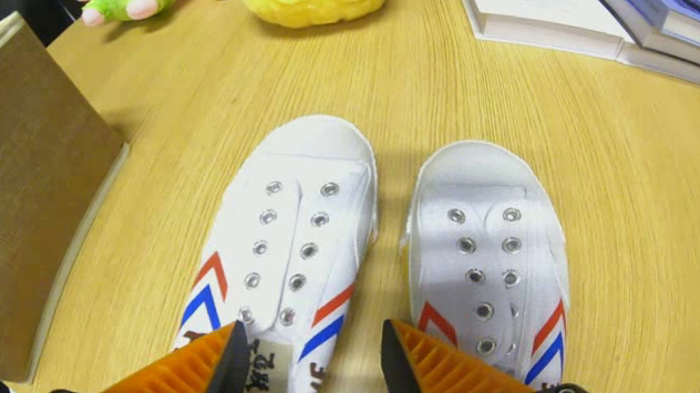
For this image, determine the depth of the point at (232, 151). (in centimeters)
Somewhere near 27.7 cm.

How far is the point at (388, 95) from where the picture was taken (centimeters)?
I'd say 28.9 cm.

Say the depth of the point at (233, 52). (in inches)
The point at (233, 52) sits about 13.9 in away.

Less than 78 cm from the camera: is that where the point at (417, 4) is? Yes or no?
yes

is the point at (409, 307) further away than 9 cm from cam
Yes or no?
yes

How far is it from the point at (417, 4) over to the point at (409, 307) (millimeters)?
Approximately 368 mm.

